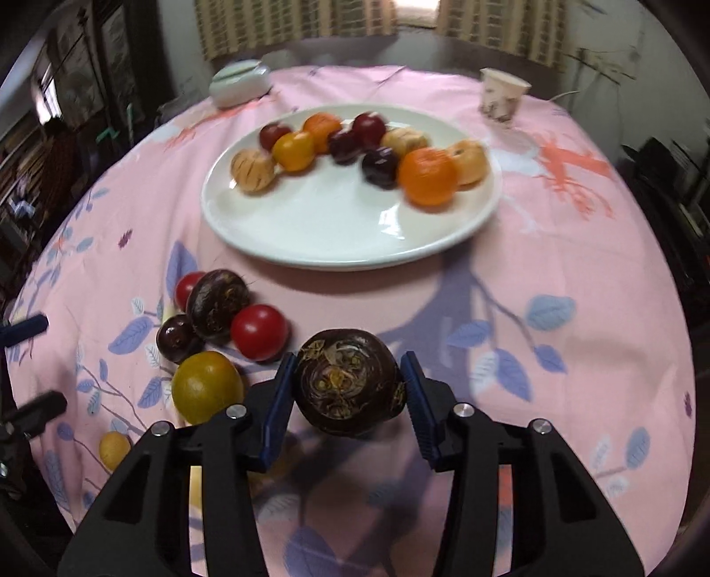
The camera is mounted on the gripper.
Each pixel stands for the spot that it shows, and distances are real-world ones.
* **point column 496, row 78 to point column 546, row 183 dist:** 0.180 m.
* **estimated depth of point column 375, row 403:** 0.095 m.
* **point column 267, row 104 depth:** 0.400 m.
